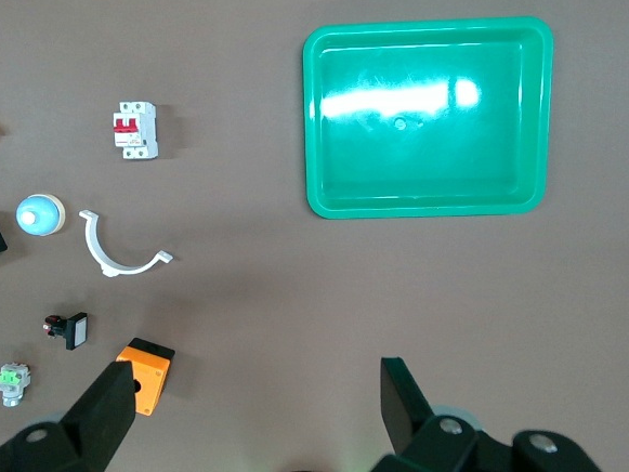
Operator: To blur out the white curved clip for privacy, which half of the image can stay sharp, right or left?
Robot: Right.
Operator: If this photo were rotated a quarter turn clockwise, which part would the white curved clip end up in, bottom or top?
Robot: Top.
